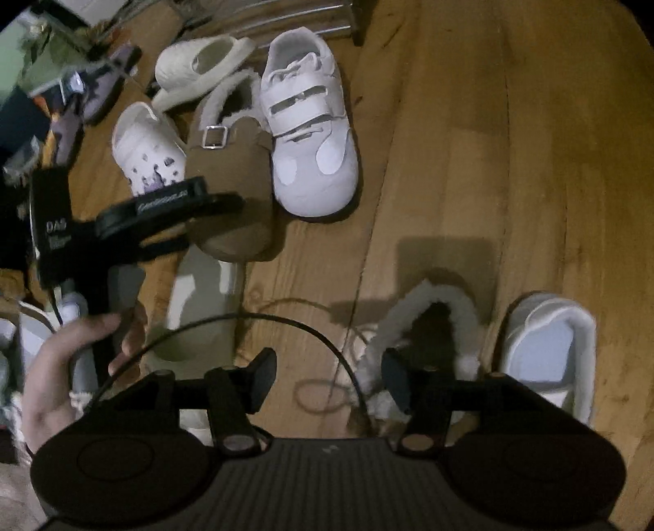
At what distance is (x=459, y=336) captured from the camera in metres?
0.276

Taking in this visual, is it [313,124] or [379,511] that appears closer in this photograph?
[379,511]

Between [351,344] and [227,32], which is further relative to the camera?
[227,32]

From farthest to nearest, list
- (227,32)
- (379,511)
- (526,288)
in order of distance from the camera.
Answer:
(227,32), (526,288), (379,511)

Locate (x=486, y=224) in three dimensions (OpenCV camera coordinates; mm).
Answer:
(163, -56, 286)

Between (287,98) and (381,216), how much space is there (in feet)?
0.520

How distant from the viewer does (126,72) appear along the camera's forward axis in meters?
0.522

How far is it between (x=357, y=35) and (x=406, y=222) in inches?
12.09

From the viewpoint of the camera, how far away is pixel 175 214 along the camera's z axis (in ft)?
0.645

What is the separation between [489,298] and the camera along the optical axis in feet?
0.907

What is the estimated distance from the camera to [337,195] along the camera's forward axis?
28.9 cm

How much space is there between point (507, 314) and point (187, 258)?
1.194 feet

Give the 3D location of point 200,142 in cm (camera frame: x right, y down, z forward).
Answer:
(-13.5, -14.1, 27.6)

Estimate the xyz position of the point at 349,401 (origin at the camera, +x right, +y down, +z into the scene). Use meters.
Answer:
(0.020, 0.128, 0.299)

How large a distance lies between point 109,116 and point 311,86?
612mm

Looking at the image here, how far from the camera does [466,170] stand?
29.8cm

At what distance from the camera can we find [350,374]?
0.980 feet

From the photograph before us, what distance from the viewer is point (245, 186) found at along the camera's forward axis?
0.277 m

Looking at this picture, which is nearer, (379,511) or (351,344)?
(379,511)

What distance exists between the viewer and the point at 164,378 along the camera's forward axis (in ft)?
0.262

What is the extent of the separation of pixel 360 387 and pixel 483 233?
0.201 meters

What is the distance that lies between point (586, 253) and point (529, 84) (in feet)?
0.780

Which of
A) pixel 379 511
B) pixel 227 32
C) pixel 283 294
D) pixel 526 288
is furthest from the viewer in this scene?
pixel 227 32
